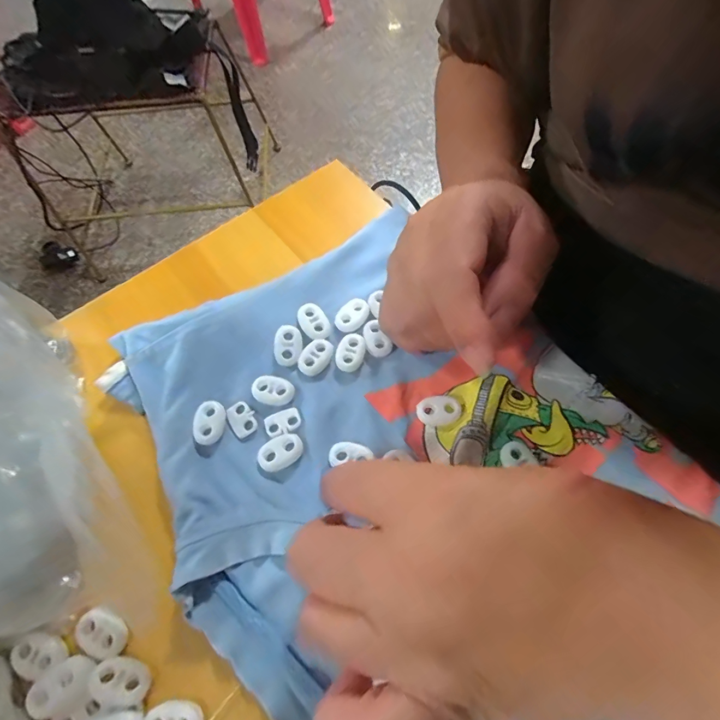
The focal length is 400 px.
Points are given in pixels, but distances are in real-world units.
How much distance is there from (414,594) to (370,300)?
6.20 inches

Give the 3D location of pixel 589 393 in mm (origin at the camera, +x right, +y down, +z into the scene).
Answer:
(119, 17, 202)

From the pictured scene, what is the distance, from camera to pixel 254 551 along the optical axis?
7.03 inches

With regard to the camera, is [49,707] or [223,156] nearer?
[49,707]

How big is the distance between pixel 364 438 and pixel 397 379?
0.121 feet

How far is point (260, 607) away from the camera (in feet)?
0.559

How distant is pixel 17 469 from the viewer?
0.517ft

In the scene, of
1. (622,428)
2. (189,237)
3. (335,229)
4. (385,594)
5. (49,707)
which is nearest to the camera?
(385,594)

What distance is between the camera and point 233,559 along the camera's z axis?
0.576 feet

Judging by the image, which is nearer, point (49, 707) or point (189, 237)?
point (49, 707)

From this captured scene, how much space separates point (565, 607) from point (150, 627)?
0.555ft

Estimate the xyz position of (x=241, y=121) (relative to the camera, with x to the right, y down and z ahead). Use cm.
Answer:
(-24.0, -48.5, 82.1)

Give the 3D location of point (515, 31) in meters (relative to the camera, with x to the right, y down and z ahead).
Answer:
(0.097, -0.204, 0.247)

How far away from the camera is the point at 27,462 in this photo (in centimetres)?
15.9

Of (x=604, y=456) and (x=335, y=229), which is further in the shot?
(x=335, y=229)

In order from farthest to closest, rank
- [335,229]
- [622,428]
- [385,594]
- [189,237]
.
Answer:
[189,237] → [335,229] → [622,428] → [385,594]

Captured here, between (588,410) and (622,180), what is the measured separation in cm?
12.6

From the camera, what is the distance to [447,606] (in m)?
0.104

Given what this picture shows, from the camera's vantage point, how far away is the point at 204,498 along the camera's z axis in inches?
7.29

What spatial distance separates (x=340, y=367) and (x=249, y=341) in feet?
0.175

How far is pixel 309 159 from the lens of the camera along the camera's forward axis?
1058 millimetres

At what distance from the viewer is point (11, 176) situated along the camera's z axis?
1157mm

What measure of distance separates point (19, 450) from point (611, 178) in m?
0.311
